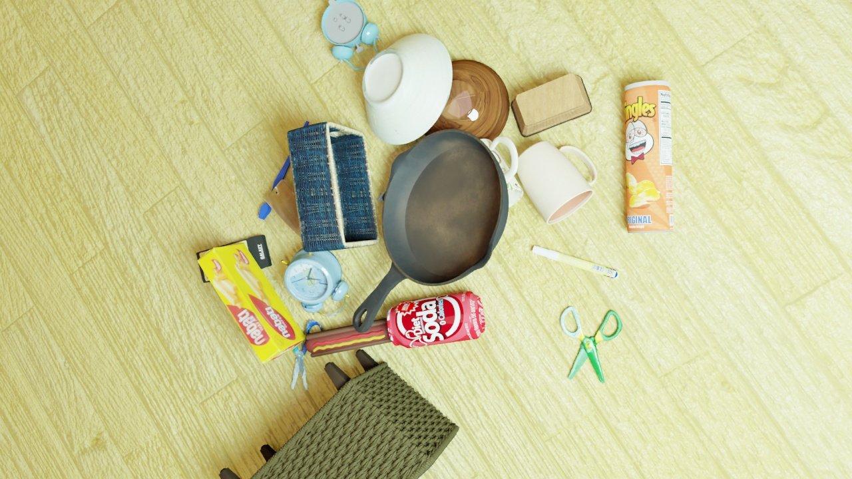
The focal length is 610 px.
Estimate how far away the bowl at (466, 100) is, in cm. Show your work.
Endpoints: (431, 127), (504, 127)
True size ≈ 11.1 cm
Apparent size = 504 - 431 = 73 px
Distance = focal length * true size / apparent size = 610 * 11.1 / 73 = 92.8 cm
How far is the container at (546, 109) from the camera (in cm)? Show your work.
Endpoints: (514, 118), (586, 90)
True size ≈ 11.4 cm
Apparent size = sqrt((586 - 514)^2 + (118 - 90)^2) = 77 px
Distance = focal length * true size / apparent size = 610 * 11.4 / 77 = 90.3 cm
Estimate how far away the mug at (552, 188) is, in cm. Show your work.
Endpoints: (534, 144), (578, 209)
True size ≈ 11.7 cm
Apparent size = sqrt((578 - 534)^2 + (209 - 144)^2) = 78 px
Distance = focal length * true size / apparent size = 610 * 11.7 / 78 = 91.5 cm
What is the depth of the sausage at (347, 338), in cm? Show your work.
Endpoints: (305, 347), (388, 330)
True size ≈ 13.7 cm
Apparent size = sqrt((388 - 305)^2 + (347 - 330)^2) = 85 px
Distance = focal length * true size / apparent size = 610 * 13.7 / 85 = 98.3 cm
